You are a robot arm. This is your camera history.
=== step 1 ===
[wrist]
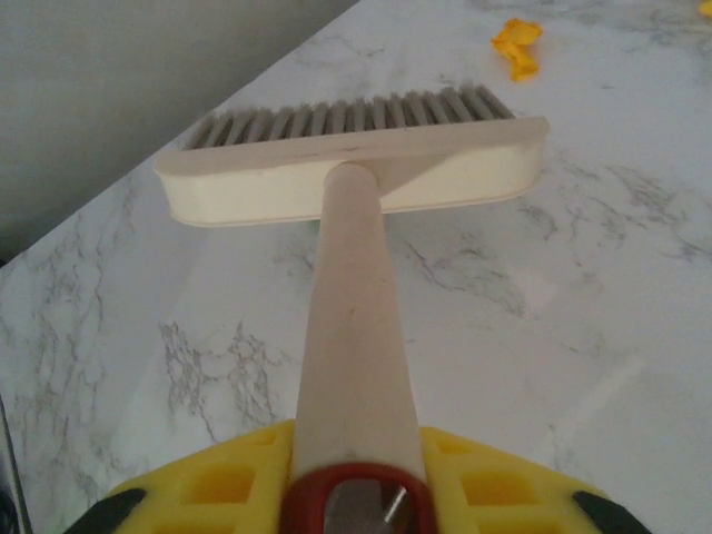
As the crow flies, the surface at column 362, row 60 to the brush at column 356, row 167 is 241 mm.
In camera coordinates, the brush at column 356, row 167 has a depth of 158 mm.
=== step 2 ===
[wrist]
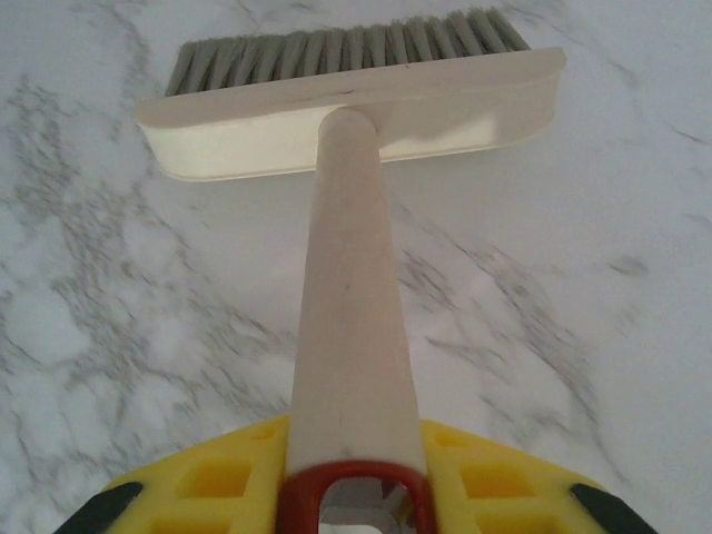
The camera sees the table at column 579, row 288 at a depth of 168 mm.
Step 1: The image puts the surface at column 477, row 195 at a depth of 175 mm.
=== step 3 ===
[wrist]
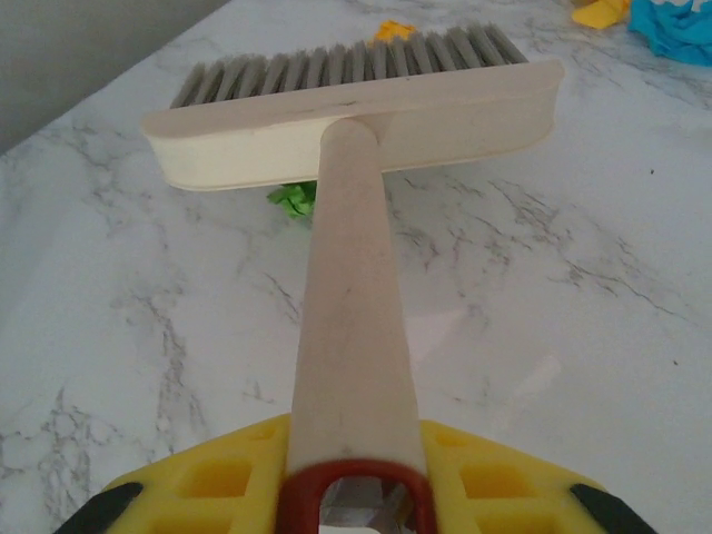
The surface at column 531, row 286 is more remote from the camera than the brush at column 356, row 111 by 44 mm.
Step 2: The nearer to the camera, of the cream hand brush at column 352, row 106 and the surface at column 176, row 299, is the cream hand brush at column 352, row 106.
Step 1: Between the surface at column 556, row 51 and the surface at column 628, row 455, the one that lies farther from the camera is the surface at column 556, row 51.
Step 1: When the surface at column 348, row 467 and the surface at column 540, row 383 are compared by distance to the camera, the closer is the surface at column 348, row 467.
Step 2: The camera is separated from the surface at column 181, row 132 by 150 mm.
